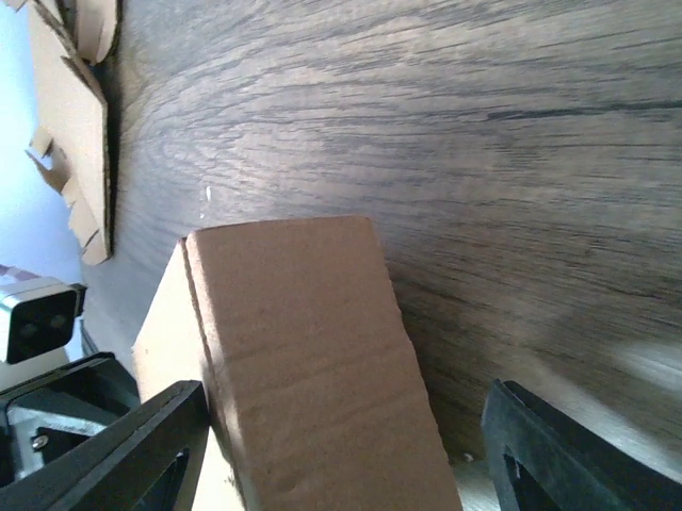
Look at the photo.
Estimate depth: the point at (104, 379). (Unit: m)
0.269
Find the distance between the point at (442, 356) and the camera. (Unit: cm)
13.2
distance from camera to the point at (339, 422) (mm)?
85
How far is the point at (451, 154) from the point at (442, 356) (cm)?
6.2
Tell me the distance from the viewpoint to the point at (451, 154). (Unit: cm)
12.3
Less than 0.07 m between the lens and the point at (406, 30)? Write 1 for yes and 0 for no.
0
